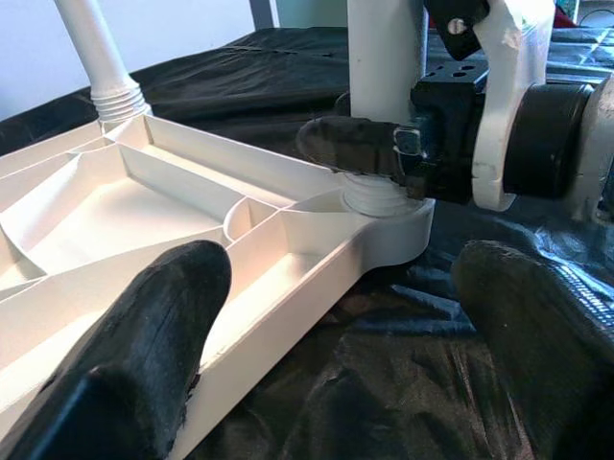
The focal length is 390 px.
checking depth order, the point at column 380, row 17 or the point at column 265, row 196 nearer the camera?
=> point at column 380, row 17
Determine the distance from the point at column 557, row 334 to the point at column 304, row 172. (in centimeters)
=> 19.4
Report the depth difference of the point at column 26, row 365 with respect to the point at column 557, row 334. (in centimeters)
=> 10.9
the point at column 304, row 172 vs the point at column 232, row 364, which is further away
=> point at column 304, row 172
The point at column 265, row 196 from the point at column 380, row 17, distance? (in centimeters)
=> 14.8
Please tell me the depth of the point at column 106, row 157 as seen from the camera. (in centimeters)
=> 32.1
